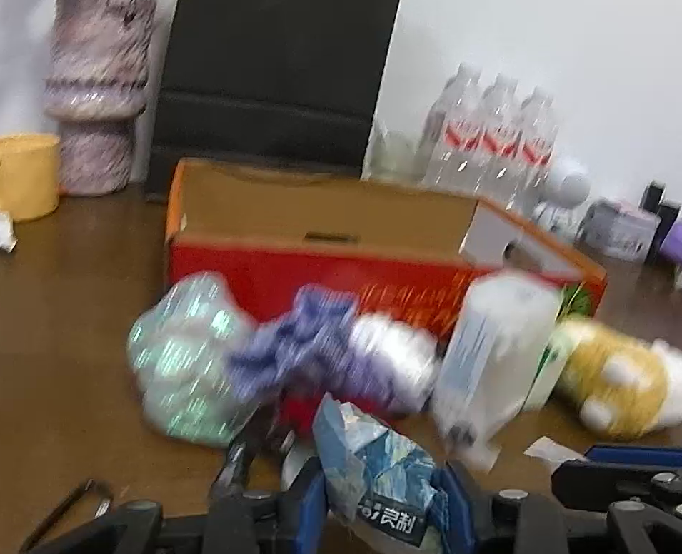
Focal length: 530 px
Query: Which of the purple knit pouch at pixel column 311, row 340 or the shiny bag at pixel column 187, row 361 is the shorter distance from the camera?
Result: the purple knit pouch
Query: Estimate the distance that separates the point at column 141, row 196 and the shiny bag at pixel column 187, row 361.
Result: approximately 44.8 centimetres
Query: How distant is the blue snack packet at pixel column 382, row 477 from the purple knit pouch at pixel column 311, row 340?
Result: approximately 7.8 centimetres
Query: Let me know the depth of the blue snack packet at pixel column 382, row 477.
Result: approximately 13.2 centimetres
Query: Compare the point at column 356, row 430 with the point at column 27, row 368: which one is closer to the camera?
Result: the point at column 356, row 430
